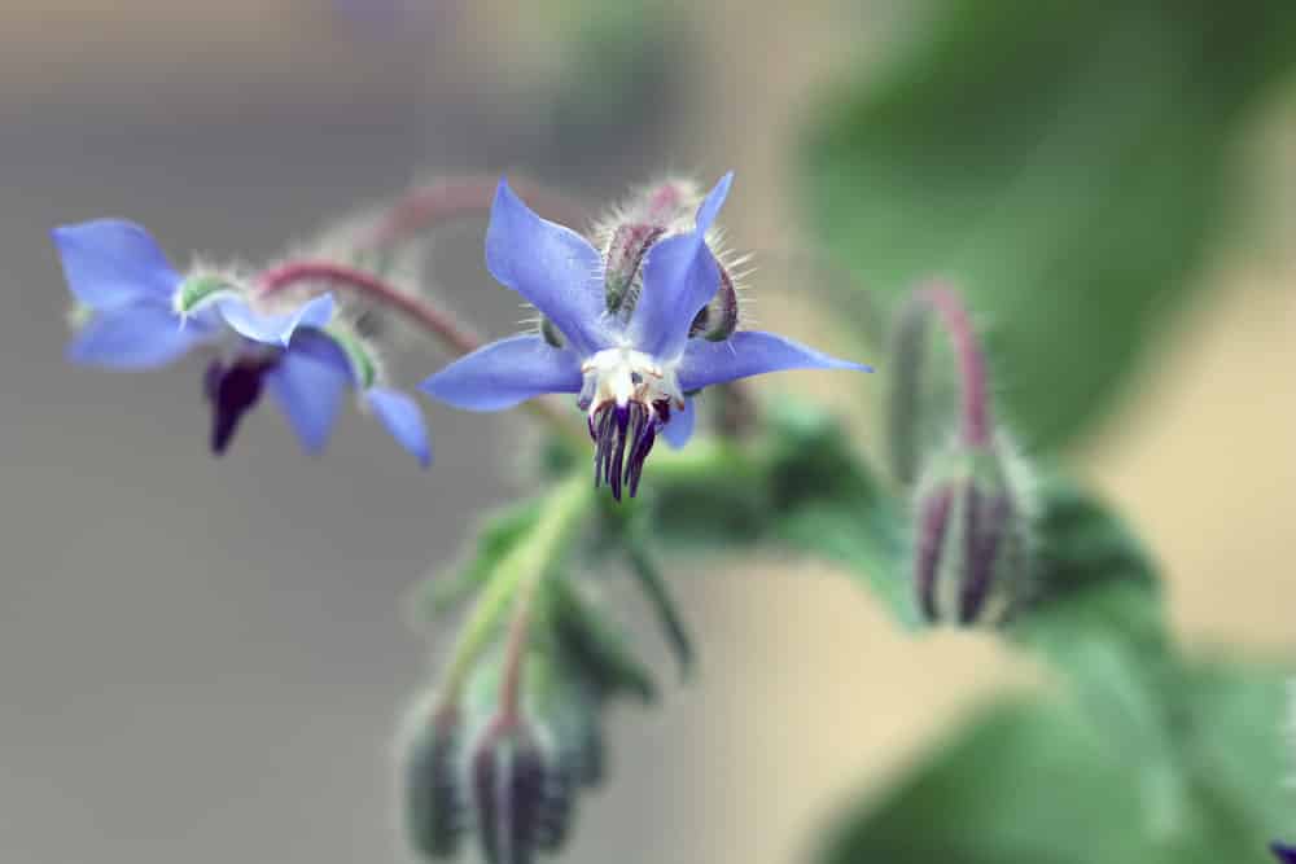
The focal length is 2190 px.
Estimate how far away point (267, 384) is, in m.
0.135
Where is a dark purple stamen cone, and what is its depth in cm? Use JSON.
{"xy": [231, 397], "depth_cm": 13.2}
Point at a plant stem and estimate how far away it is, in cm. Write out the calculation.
Position in the image: (405, 307)
Opposite edges: (290, 261), (583, 437)
Apparent span = √((583 − 290)² + (437 − 261)²) = 342 px
Actual span ≈ 2.1 cm
Distance from the camera = focal length × actual span ÷ apparent span = 2190 × 2.1 ÷ 342 = 13.4 cm
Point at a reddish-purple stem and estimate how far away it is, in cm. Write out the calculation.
Position in the image: (460, 207)
Opposite edges: (359, 244), (582, 207)
Apparent span = √((582 − 359)² + (244 − 207)²) = 226 px
Actual span ≈ 1.5 cm
Distance from the camera = focal length × actual span ÷ apparent span = 2190 × 1.5 ÷ 226 = 14.5 cm
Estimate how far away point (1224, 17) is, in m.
0.220
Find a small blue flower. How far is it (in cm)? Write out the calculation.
Position in the image: (612, 345)
Opposite edges: (433, 376), (865, 368)
Apparent span = √((865 − 433)² + (376 − 368)²) = 432 px
Actual span ≈ 2.3 cm
Distance from the camera = focal length × actual span ÷ apparent span = 2190 × 2.3 ÷ 432 = 11.7 cm
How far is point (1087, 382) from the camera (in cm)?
22.4
